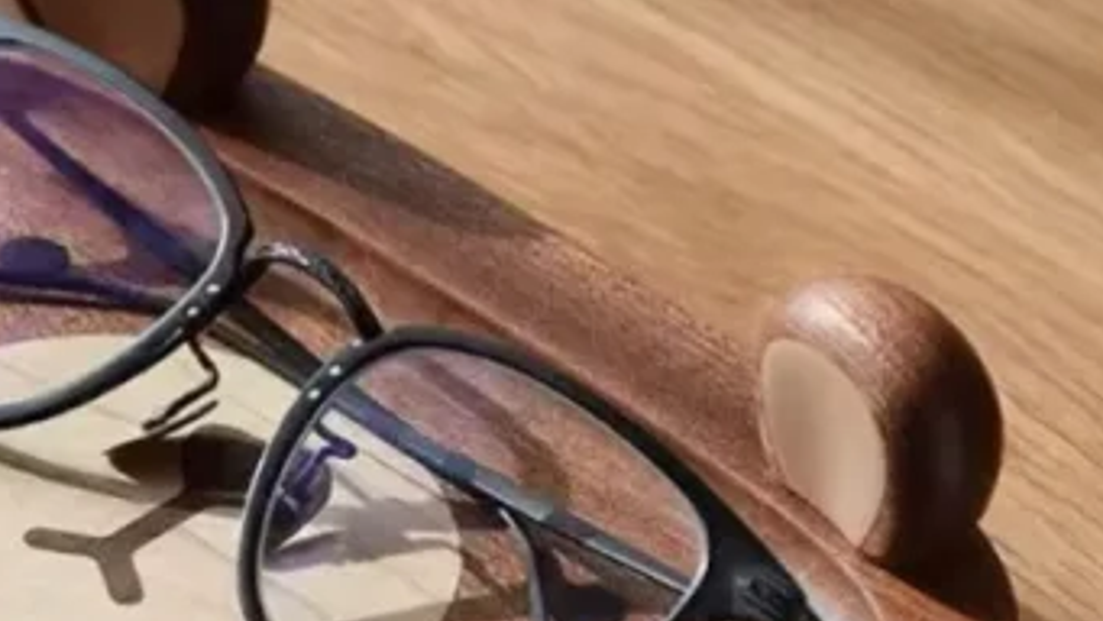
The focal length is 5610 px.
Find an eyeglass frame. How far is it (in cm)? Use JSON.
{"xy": [224, 295], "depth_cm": 68.3}
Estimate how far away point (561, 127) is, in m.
0.759
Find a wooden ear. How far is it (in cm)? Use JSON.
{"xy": [881, 418], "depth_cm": 64.0}
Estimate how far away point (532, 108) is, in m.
0.762
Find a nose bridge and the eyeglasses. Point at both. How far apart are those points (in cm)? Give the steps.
Nose bridge: pixel (318, 276), depth ≈ 68.3 cm
Eyeglasses: pixel (350, 454), depth ≈ 67.5 cm
Gap across the image ≈ 2.2 cm
Depth gap = 68.3 − 67.5 = 0.8 cm
Straight-line distance = √(gap across the image² + depth gap²) = √(2.2² + 0.8²) = 2.3 cm
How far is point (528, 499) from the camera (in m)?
0.670
